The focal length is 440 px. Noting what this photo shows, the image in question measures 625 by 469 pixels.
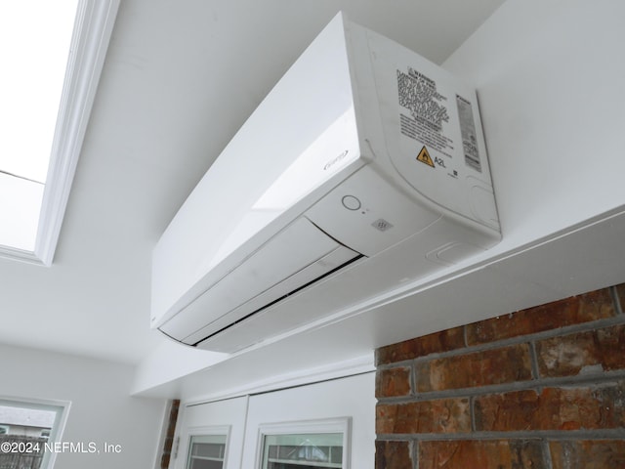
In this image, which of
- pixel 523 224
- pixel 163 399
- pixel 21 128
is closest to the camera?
pixel 523 224

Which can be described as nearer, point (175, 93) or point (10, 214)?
point (175, 93)

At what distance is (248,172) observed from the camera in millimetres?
736

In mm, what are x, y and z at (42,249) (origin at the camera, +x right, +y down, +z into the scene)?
(-833, 47, 1361)

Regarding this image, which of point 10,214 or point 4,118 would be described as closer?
point 4,118

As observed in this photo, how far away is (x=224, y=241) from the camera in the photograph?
29.5 inches

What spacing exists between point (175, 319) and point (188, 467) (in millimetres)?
1554

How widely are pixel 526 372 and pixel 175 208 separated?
90 cm

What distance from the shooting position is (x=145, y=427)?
2469mm

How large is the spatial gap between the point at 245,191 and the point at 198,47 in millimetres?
268

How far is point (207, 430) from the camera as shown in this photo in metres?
2.07

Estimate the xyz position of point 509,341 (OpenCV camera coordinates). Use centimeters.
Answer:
(32, 17, 71)

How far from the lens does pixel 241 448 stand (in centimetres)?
167

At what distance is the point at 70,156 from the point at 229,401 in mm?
1296

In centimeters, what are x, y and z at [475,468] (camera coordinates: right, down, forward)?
(26, 38, 71)

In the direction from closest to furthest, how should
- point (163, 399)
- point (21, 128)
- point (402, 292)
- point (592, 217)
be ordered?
point (592, 217), point (402, 292), point (21, 128), point (163, 399)

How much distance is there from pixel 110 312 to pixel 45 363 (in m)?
0.93

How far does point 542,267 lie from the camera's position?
558 millimetres

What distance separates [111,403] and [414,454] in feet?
7.11

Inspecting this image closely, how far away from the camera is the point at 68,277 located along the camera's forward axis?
1.56m

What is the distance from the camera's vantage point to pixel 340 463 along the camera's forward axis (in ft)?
3.80

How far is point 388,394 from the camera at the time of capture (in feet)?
3.04

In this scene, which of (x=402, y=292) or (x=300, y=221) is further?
(x=402, y=292)
